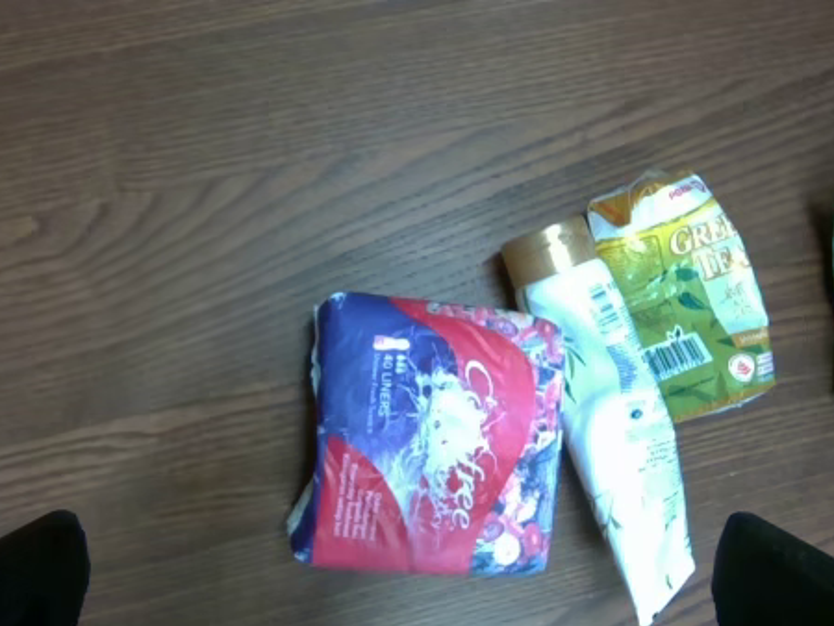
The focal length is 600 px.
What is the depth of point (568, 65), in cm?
37.6
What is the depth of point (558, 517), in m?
0.346
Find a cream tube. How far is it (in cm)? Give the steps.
Pixel: (619, 434)
Edges: (539, 232), (680, 586)
Size in pixels = √((680 - 539)² + (586 - 232)²) = 381 px
Real size ≈ 20.1 cm
Depth = focal length · real size / size in pixels = 600 · 20.1 / 381 = 31.7 cm
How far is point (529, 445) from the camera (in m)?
0.292
